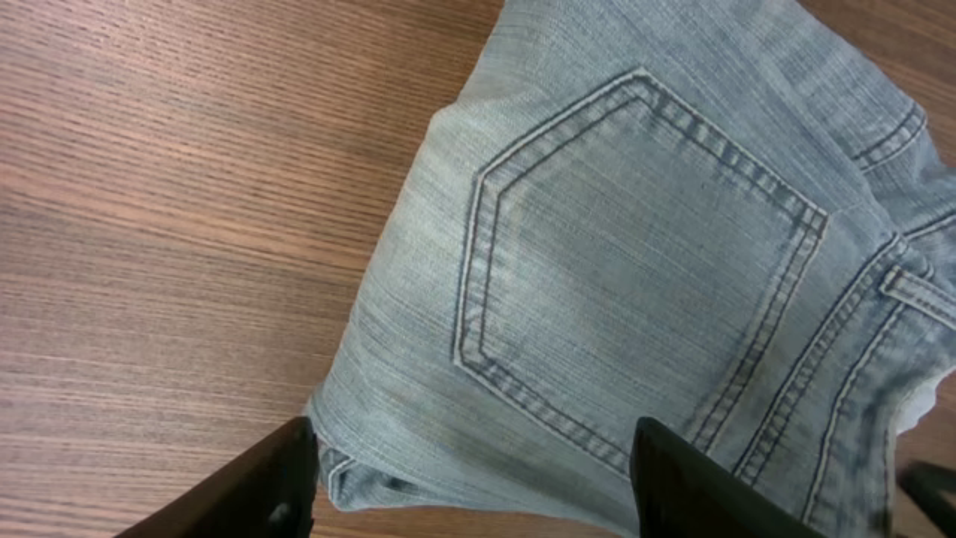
(1) In 3D, how far are the fingertips from the denim, in cm? A rough figure will do. Use a full sentence.
Solution: The distance separating the denim from the fingertips is 14 cm.
